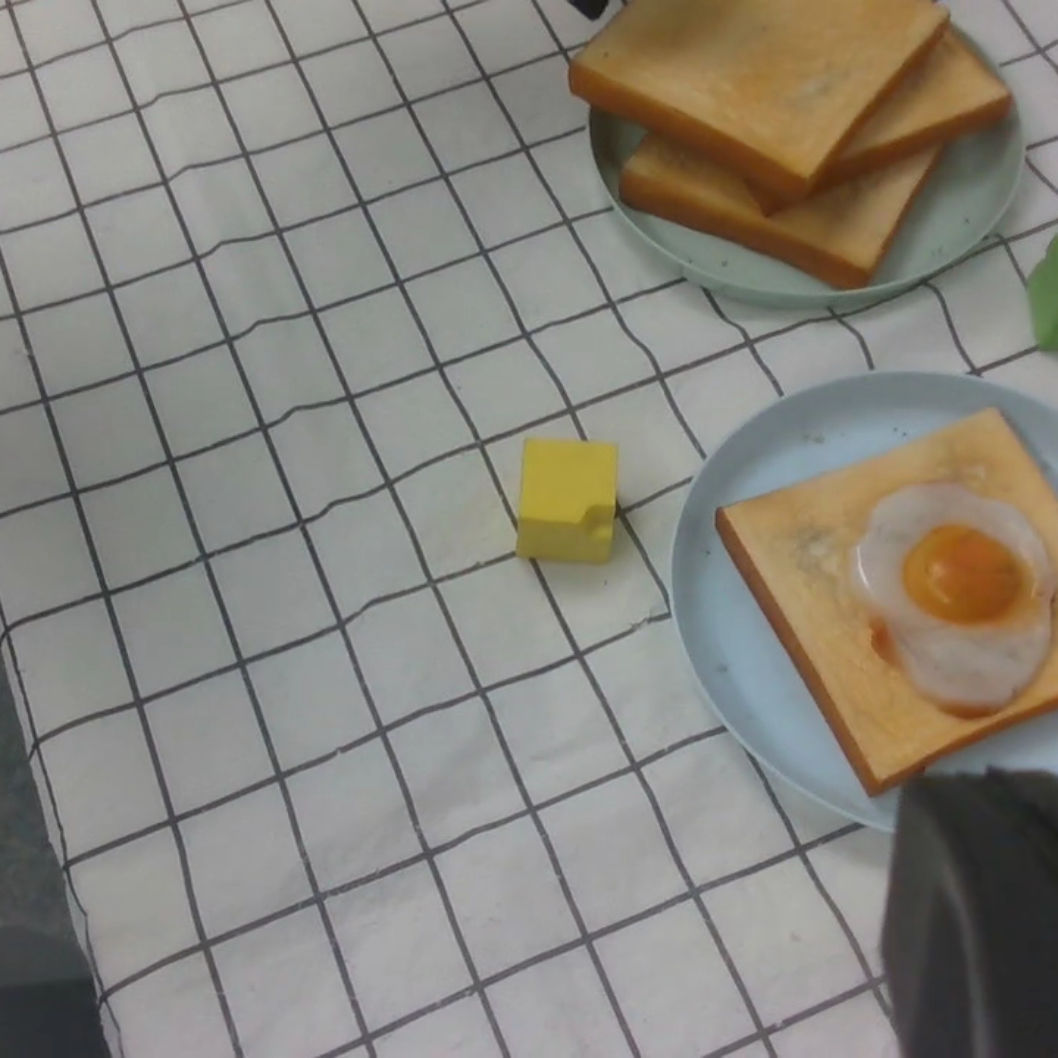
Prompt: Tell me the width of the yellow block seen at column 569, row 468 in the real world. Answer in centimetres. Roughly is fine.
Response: 3cm

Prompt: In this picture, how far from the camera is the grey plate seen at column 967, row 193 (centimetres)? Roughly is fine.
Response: 59cm

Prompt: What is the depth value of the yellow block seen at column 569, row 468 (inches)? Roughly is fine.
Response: 20in

